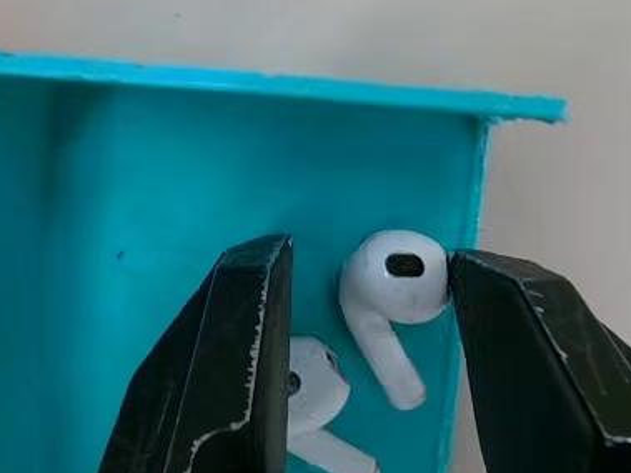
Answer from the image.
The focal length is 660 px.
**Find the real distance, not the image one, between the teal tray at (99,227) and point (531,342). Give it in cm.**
7.3 centimetres

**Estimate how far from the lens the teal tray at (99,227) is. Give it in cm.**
11.1 centimetres

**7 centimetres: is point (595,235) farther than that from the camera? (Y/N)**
Y

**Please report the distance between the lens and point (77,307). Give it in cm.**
11.3 centimetres

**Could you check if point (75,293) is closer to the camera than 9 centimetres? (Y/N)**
N

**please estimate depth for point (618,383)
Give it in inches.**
2.6 inches

